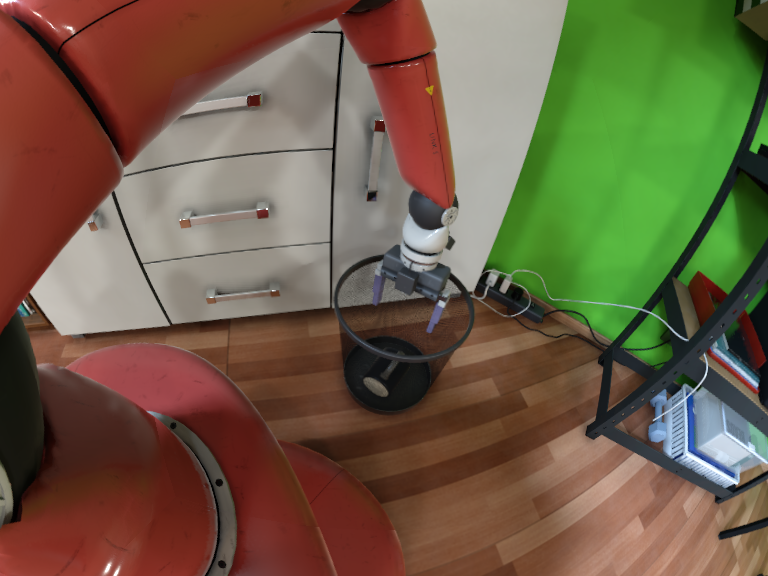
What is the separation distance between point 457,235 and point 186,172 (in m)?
0.643

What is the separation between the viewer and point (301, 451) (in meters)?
0.454

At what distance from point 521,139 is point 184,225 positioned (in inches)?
29.53

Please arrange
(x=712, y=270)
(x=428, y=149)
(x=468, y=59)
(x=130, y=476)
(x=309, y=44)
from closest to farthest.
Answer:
(x=130, y=476) → (x=428, y=149) → (x=309, y=44) → (x=468, y=59) → (x=712, y=270)

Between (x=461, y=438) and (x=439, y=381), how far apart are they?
16.3cm

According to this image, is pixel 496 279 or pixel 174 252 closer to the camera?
pixel 174 252

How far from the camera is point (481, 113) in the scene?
54.4cm

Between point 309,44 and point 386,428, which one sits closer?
point 309,44

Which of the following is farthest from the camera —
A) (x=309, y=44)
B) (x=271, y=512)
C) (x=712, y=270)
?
(x=712, y=270)

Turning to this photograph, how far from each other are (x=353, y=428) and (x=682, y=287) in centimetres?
93.2

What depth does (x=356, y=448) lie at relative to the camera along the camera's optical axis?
0.612 metres

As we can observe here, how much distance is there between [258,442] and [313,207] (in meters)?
0.502

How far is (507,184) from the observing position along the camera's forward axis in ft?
2.272

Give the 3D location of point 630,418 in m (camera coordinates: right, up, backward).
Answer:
(0.779, -0.412, -0.693)

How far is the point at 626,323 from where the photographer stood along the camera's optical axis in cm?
81.0

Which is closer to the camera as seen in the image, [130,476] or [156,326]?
[130,476]

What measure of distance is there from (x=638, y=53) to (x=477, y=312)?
2.990 ft

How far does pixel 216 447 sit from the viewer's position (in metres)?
0.181

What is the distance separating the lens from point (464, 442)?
0.644m

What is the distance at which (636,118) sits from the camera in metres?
0.511

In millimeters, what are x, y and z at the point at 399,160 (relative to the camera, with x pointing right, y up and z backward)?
(19, 160, -364)

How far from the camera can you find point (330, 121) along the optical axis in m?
0.492

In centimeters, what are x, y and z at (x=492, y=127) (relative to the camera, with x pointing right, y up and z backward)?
(23.3, 34.5, -57.2)
